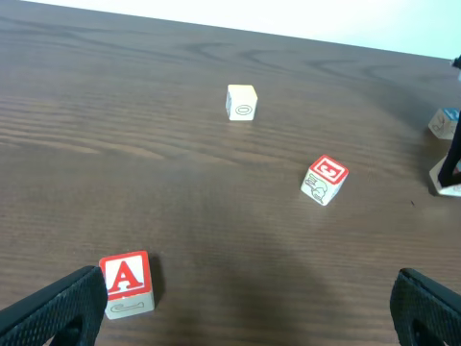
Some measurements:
> Side of the red-faced block near x=325, y=180 with respect to the end effector: left or right?
Right
> please estimate depth for the yellowish block near x=243, y=101
0.356 meters
